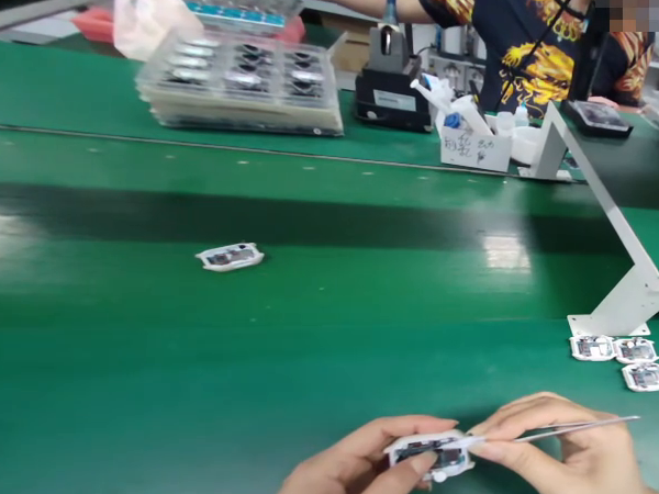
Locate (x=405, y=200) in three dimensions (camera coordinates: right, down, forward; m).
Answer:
(0.097, -0.096, 0.568)

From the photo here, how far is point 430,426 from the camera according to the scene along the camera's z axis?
20.3 centimetres

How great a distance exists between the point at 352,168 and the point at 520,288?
1.239 feet

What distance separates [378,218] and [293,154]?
21.4cm

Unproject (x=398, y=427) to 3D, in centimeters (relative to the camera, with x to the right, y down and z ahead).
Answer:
(2.8, 14.0, 20.5)

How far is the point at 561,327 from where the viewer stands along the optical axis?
0.316 m

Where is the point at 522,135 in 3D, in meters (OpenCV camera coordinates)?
(0.301, -0.273, 0.602)

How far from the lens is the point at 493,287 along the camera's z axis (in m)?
0.385

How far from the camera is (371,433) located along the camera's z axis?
206 millimetres

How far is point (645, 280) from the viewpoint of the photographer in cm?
21.4

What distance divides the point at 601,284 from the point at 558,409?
0.276 m

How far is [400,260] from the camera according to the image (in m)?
0.458

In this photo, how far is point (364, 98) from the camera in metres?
0.735

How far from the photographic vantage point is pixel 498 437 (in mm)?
160

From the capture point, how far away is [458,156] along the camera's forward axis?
0.613 meters
